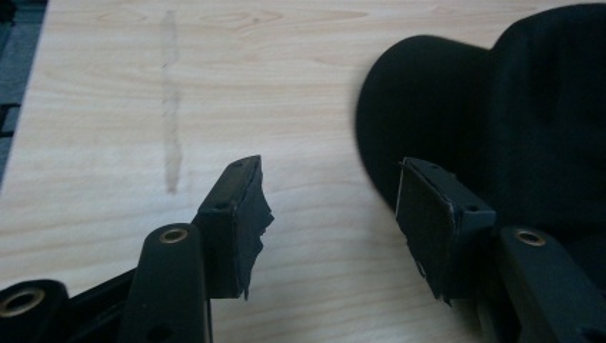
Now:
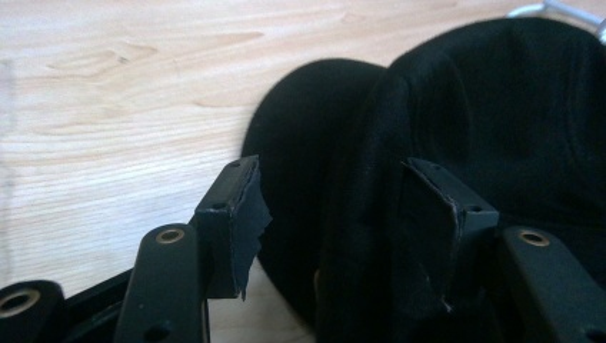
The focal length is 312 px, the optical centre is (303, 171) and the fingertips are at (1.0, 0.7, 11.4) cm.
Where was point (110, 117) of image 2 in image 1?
[249, 61]
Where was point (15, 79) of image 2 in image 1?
[176, 24]
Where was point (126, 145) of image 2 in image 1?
[262, 82]
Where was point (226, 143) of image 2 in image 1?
[342, 92]
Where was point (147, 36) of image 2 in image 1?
[275, 5]
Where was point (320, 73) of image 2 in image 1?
[422, 47]
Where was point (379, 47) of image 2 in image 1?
[467, 35]
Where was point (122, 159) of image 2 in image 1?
[259, 92]
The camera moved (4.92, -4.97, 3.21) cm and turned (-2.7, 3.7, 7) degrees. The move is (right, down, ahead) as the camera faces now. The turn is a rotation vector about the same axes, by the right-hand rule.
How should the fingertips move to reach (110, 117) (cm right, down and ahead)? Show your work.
Match in image 1: (249, 61)
Lens distortion: small
With the camera's turn undone = (249, 61) rotated by (2.7, -3.7, -7) degrees = (212, 51)
Disparity in x = 212 − 110 = 102 px
Pixels from centre = 212 − 303 = -91 px
Depth = (focal length × move right − pixels from centre × move ahead) / disparity = (312 × 4.92 − (-91) × 3.21) / 102 = (1535.04 − (-292.11)) / 102 = 1827.15 / 102 = 17.9 cm
Right of the camera = (x − centre x) × depth / focal length = (110 − 303) × 17.9 / 312 = -11.1 cm
Down from the camera = (y − centre y) × depth / focal length = (117 − 171) × 17.9 / 312 = -3.1 cm
Offset = (right, down, depth) − fingertips = (-11.1, -3.1, 17.9) − (1.0, 0.7, 11.4) = (-12.1, -3.8, 6.5) cm
Between the fingers? no
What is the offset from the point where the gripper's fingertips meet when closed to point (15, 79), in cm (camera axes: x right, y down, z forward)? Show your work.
Match in image 1: (176, 24)
Lens distortion: small
With the camera's turn undone = (176, 24) rotated by (2.7, -3.7, -7) degrees = (130, 20)
Disparity in x = 130 − 15 = 115 px
Pixels from centre = 130 − 303 = -173 px
Depth = (focal length × move right − pixels from centre × move ahead) / disparity = (312 × 4.92 − (-173) × 3.21) / 115 = (1535.04 − (-555.33)) / 115 = 2090.37 / 115 = 18.2 cm
Right of the camera ≈ -17.0 cm
Down from the camera ≈ -5.5 cm
Offset = (right, down, depth) − fingertips = (-17.0, -5.5, 18.2) − (1.0, 0.7, 11.4) = (-18.0, -6.2, 6.8) cm
Between the fingers? no
